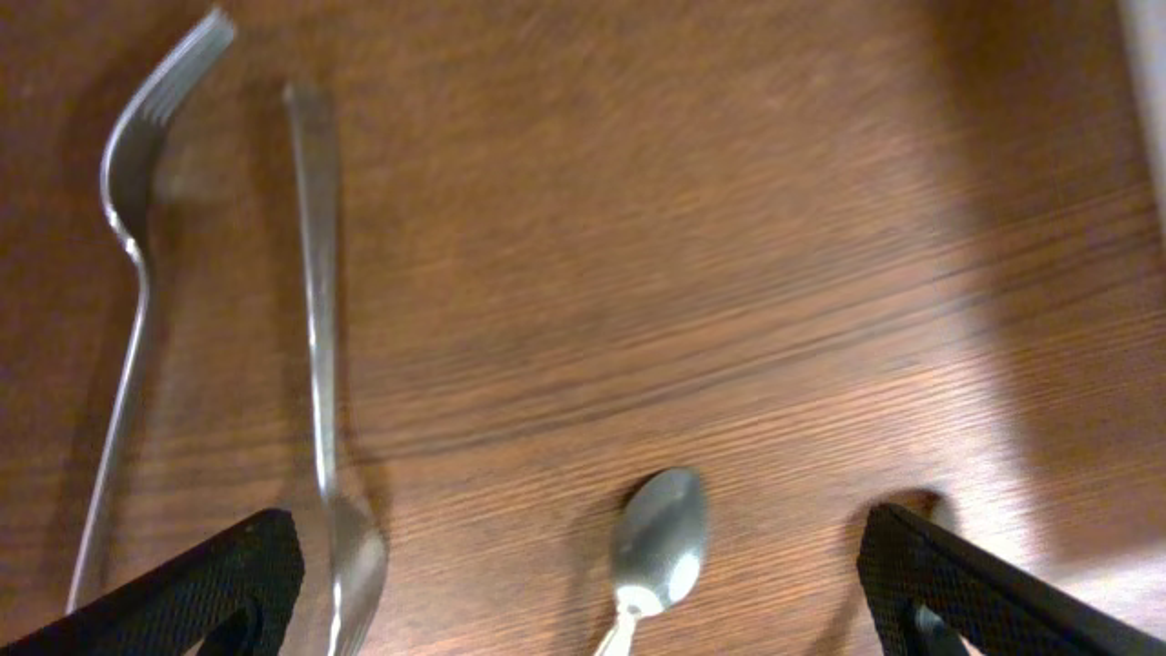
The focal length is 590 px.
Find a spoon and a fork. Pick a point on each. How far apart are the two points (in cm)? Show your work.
Spoon: pixel (662, 531), depth ≈ 18.5 cm
Fork: pixel (135, 143), depth ≈ 17.2 cm
Difference across the image ≈ 19.6 cm
Depth difference = 18.5 - 17.2 = 1.3 cm
Total distance = √(difference across the image² + depth difference²) = √(19.6² + 1.3²) = 19.6 cm
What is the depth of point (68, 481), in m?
0.185
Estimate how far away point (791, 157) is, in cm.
18.2
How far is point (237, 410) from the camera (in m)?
0.184
